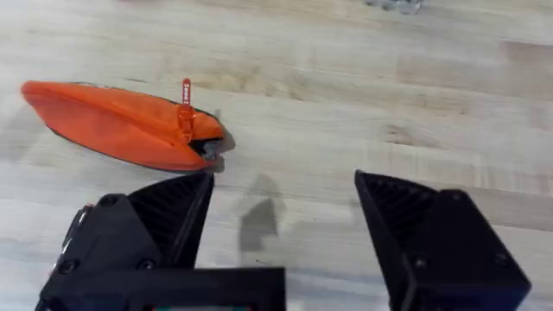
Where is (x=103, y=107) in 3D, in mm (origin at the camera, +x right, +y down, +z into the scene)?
(-190, -47, 338)

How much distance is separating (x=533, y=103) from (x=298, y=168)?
1.134 ft

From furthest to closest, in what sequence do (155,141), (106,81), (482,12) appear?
(482,12) → (106,81) → (155,141)

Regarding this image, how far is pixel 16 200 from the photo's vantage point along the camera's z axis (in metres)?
0.398

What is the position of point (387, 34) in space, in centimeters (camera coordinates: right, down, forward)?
(15.9, -17.3, 46.9)

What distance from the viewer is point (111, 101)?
0.341 meters

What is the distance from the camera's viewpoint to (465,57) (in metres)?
0.461

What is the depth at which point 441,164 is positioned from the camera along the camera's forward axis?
419mm

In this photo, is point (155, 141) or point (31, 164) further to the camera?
point (31, 164)

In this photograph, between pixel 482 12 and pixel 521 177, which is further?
pixel 482 12

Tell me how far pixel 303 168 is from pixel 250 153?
0.241ft

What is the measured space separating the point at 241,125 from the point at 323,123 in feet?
0.366

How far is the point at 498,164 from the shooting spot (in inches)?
16.55

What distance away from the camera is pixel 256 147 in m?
0.421

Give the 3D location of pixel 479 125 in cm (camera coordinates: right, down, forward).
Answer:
(27.4, -3.5, 43.4)

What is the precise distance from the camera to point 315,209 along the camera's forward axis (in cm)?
40.1

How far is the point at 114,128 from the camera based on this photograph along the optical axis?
1.135ft

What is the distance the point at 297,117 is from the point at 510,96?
303mm

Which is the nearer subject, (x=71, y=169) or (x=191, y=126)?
(x=191, y=126)

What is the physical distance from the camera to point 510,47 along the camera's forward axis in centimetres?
46.7

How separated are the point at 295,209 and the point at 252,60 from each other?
0.722 ft

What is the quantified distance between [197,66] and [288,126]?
156 millimetres

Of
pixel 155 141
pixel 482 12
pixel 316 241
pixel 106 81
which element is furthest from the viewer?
pixel 482 12
